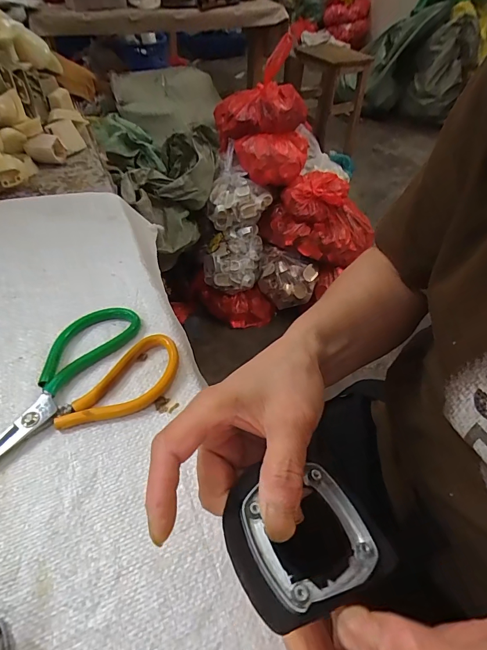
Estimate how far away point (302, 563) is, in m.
0.179
